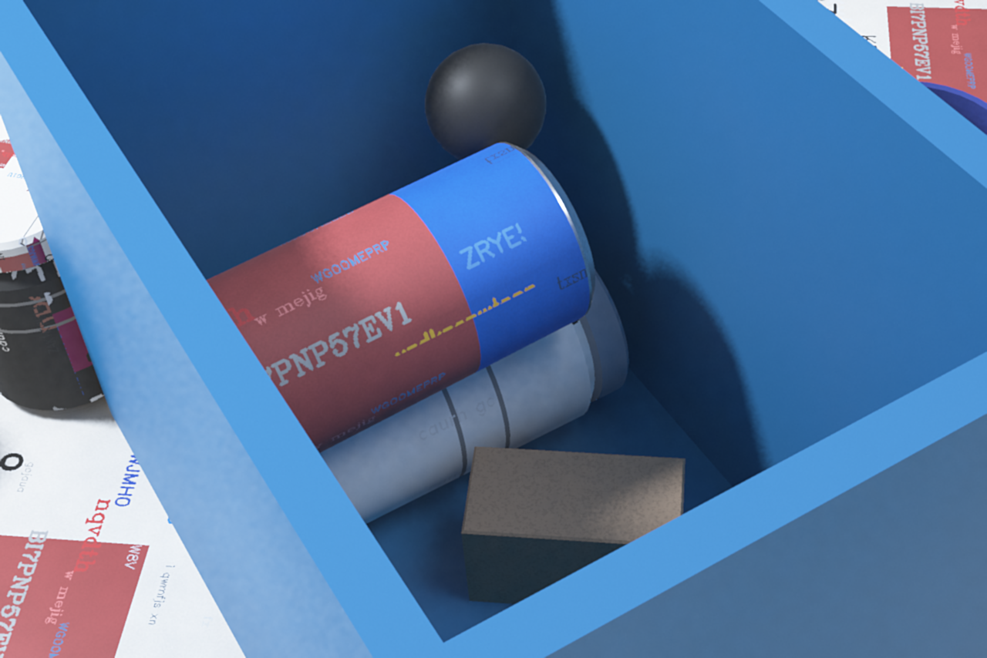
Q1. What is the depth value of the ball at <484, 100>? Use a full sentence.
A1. The distance between the lens and the ball at <484, 100> is 536mm.

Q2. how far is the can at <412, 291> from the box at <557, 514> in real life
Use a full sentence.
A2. Measured in 3D, the distance from the box at <557, 514> to the can at <412, 291> is 99mm.

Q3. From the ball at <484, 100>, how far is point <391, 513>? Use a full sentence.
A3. The distance from the ball at <484, 100> to point <391, 513> is 162mm.

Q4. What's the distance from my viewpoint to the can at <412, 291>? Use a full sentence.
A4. Seen from the camera, the can at <412, 291> lies at a depth of 491mm.

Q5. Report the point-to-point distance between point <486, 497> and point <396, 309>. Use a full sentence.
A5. The direct distance between point <486, 497> and point <396, 309> works out to 87mm.

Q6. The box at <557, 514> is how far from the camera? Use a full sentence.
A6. In this image, the depth of the box at <557, 514> is roughly 536mm.

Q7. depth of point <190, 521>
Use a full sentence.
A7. The z-distance from the camera to point <190, 521> is 525mm.

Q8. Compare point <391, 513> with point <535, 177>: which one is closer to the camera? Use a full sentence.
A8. In the comparison between point <391, 513> and point <535, 177>, the closer to the camera is point <535, 177>.

